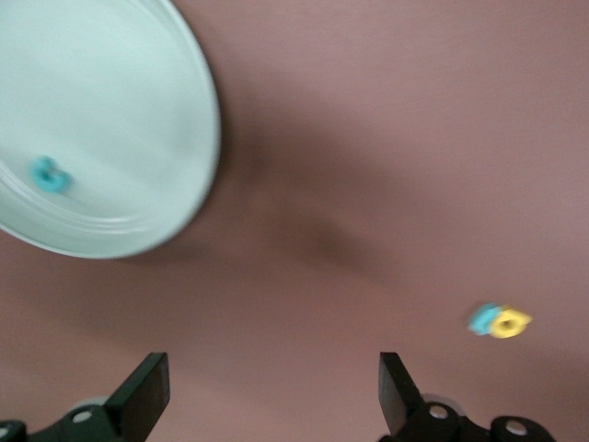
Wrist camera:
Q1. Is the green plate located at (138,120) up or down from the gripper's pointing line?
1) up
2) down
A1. 1) up

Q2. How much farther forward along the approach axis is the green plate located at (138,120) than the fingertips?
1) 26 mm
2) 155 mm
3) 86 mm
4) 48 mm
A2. 3) 86 mm

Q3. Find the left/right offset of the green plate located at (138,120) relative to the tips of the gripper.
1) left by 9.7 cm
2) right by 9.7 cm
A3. 1) left by 9.7 cm

